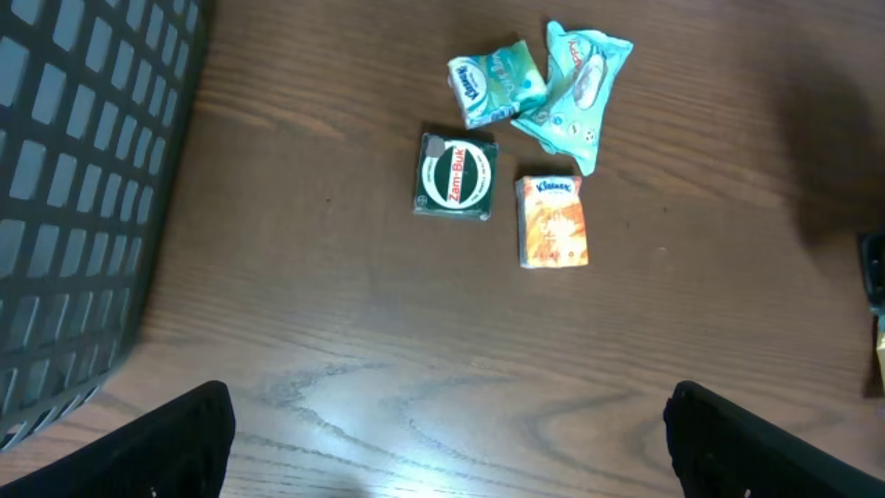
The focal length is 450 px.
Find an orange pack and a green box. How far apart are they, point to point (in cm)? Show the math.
Orange pack: pixel (551, 213), depth: about 35.7 cm
Green box: pixel (459, 159), depth: about 36.2 cm
Gap across the image: about 8.4 cm
Depth gap = 36.2 - 35.7 = 0.5 cm
Total distance = sqrt(gap across the image^2 + depth gap^2) = sqrt(8.4^2 + 0.5^2) = 8.4 cm
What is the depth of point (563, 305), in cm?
38.7
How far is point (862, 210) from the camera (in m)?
0.42
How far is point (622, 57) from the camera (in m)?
0.38
